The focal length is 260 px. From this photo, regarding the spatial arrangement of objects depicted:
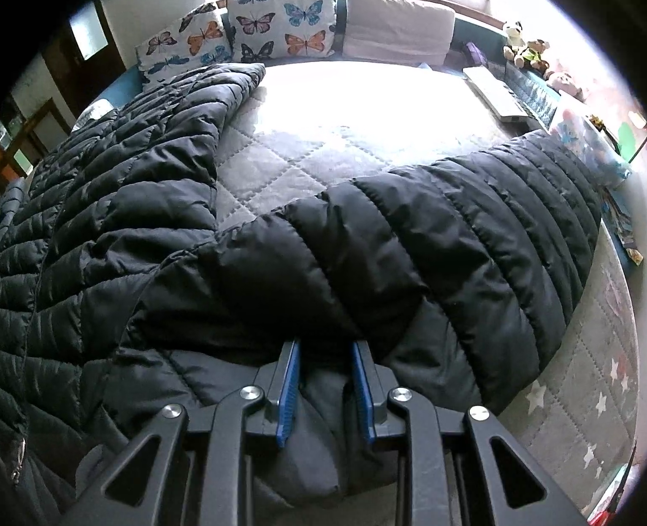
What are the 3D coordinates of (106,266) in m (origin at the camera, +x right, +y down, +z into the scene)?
(-0.133, 0.000, 0.118)

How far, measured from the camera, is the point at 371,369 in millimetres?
85

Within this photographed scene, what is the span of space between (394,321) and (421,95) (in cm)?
25.8

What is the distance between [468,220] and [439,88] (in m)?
0.254

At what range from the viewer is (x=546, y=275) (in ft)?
0.329

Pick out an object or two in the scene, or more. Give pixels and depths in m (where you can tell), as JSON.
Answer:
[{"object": "plain beige cushion", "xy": [398, 27]}, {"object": "quilted mattress", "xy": [280, 153], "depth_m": 0.186}, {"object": "puffer jacket", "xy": [407, 246], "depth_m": 0.103}]

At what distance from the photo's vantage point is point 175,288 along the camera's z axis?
10.0 centimetres

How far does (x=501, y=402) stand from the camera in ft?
0.287

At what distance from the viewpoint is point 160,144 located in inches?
6.65

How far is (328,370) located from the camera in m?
0.105

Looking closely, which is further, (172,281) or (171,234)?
(171,234)

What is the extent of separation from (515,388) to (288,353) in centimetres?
10.8

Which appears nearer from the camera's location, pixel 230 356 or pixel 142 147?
pixel 230 356

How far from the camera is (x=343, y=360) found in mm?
108

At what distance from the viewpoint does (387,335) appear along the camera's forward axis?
0.104 metres

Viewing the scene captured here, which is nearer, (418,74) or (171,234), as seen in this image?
(171,234)

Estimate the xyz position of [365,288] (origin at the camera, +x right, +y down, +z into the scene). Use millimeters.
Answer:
(16, 10, 99)

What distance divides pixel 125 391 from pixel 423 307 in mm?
137
